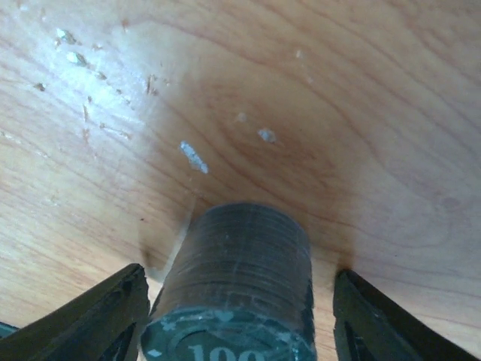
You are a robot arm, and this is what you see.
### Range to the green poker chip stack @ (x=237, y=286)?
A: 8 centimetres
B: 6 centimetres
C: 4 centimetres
B

